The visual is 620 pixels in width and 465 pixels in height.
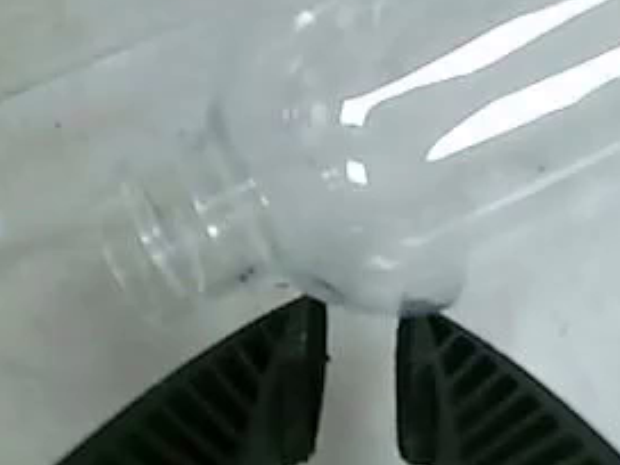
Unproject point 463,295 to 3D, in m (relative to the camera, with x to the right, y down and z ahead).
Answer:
(0.021, 0.009, 0.141)

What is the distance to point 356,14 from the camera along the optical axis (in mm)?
145

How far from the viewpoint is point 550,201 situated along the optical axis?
0.463 ft

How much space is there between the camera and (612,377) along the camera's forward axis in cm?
13.8

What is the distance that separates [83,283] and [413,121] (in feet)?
0.17

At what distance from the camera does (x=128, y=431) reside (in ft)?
0.35

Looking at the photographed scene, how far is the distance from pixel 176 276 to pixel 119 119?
24 millimetres

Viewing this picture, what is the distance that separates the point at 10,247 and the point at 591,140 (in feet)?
0.27

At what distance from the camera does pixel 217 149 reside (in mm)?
146

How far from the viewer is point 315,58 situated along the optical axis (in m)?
0.14

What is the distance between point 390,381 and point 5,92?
0.07 meters

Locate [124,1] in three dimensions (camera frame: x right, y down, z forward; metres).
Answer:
(-0.026, -0.033, 0.148)

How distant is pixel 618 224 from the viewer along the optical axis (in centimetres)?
13.9

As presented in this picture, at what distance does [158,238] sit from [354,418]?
3.7 centimetres

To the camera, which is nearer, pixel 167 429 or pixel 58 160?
pixel 167 429

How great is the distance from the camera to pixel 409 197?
14.1 cm

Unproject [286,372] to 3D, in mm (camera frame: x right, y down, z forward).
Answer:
(-3, 16, 120)

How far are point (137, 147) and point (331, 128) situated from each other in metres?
0.03

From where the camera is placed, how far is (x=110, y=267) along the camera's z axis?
0.477 feet
